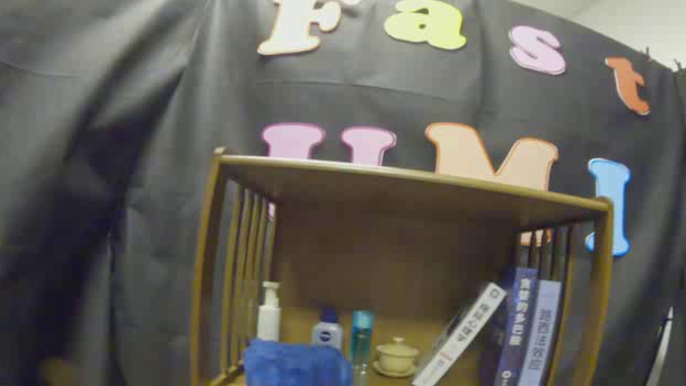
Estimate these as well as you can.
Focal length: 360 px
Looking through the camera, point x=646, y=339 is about 71.9 centimetres away.
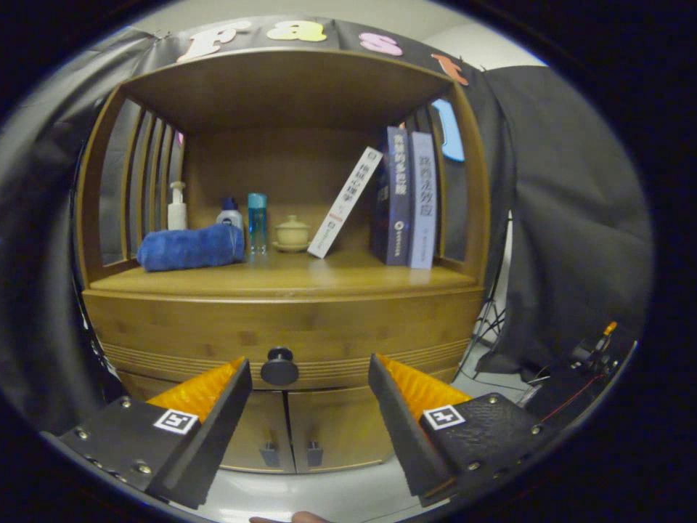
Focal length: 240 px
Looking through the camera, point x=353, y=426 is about 29.5 centimetres away.
